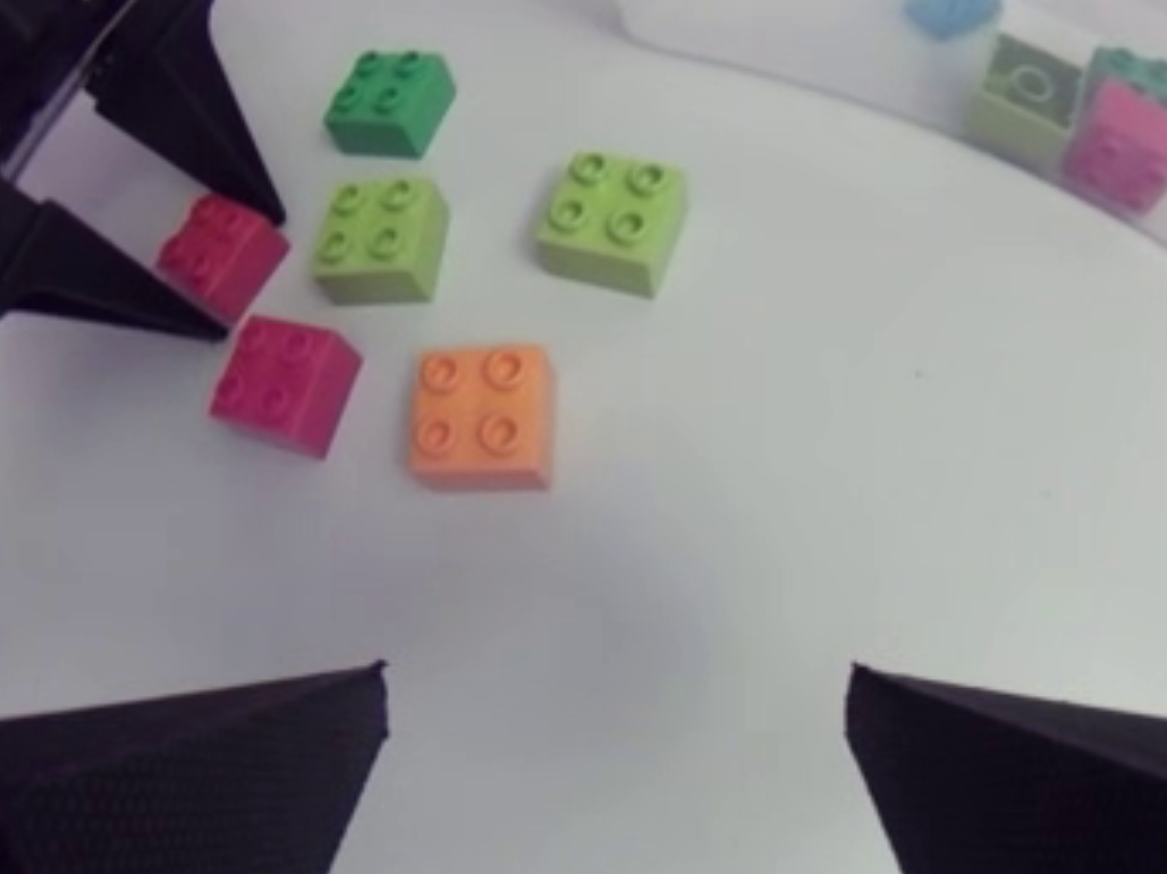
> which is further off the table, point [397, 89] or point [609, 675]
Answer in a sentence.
Point [397, 89] is higher.
